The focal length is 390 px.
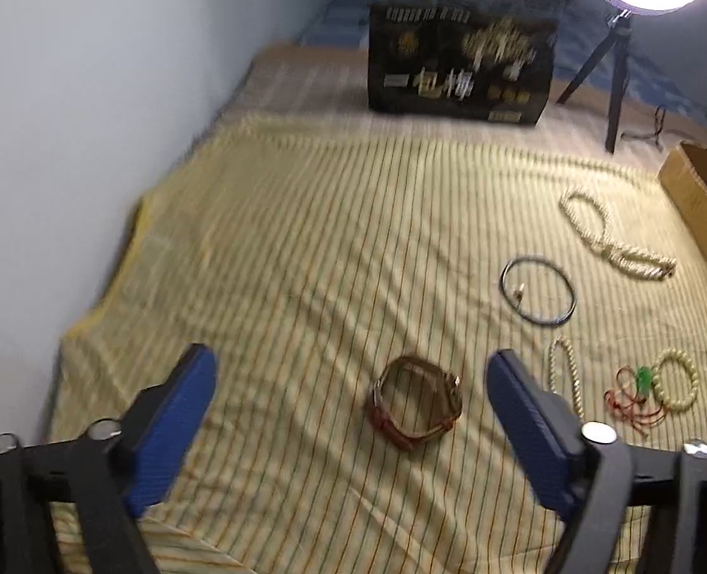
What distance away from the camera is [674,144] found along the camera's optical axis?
470 mm

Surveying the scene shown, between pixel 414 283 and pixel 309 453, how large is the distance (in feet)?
0.50

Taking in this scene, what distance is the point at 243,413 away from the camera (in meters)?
0.25

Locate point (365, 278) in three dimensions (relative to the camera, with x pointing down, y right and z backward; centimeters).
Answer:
(-0.7, 0.9, -31.1)

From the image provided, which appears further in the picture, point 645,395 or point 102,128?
point 102,128

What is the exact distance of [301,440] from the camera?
0.786 feet

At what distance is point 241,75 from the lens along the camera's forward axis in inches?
20.15

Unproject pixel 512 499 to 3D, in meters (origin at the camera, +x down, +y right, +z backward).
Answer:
(0.142, 0.104, -0.216)

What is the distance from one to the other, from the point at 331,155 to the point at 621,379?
0.35 metres

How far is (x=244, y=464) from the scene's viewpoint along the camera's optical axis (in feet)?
0.75

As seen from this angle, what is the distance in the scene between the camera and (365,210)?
351 mm

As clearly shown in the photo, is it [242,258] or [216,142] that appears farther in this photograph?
[216,142]

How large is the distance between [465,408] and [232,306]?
18.9cm

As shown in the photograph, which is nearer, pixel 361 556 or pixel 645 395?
pixel 361 556

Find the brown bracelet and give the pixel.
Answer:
[417, 403]

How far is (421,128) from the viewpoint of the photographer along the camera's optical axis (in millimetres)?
442

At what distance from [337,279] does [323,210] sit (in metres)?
0.07

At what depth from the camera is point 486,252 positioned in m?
0.33
